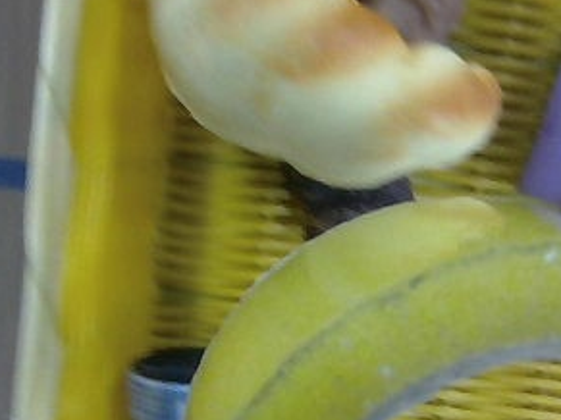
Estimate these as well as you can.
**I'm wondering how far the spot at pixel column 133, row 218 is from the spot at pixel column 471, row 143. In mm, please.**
The distance is about 99 mm.

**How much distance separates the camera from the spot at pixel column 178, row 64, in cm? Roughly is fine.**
About 23 cm from the camera.

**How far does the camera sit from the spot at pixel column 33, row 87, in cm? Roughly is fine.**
Around 28 cm.

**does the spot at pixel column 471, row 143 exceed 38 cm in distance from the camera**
no

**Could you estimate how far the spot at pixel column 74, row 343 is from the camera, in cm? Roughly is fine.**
Around 24 cm.

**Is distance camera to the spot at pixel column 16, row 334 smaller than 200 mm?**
no

